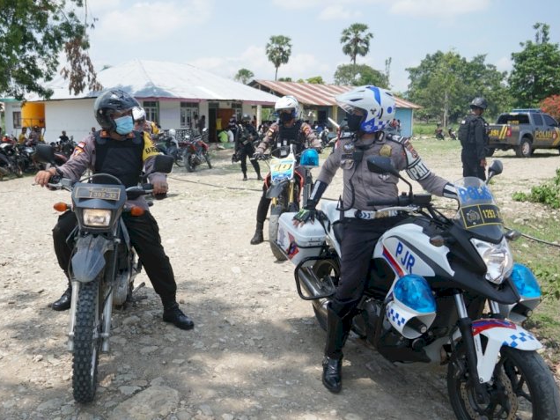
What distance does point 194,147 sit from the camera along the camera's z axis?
16487mm

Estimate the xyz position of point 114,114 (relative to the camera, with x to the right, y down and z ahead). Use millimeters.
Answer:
(-1169, -671, 3811)

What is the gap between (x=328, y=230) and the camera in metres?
3.93

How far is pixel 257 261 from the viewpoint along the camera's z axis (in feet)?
20.4

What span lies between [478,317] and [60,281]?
4074mm

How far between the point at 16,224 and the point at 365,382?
6412mm

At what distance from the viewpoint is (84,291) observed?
3.09 m

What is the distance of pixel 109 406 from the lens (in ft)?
10.3

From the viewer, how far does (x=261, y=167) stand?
17.2 m

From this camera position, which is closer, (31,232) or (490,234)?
(490,234)

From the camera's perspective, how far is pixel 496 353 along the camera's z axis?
8.38 feet

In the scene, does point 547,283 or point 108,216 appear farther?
point 547,283

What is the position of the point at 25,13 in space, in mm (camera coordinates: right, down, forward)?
(-7354, -5688, 15720)

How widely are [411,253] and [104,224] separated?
5.92 feet

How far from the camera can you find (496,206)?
111 inches

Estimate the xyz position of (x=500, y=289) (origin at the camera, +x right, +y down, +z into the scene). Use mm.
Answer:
(1137, 408, 2742)

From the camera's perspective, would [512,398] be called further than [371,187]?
No

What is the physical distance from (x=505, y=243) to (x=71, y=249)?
2880mm

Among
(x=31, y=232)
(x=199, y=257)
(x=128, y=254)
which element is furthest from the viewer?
(x=31, y=232)

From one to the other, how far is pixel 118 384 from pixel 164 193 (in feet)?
4.19

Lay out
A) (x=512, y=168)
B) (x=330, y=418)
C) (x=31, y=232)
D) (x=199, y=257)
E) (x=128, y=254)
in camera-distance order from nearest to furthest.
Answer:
(x=330, y=418) → (x=128, y=254) → (x=199, y=257) → (x=31, y=232) → (x=512, y=168)

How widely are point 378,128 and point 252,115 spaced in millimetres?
30081

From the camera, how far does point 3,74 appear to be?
16.2 metres
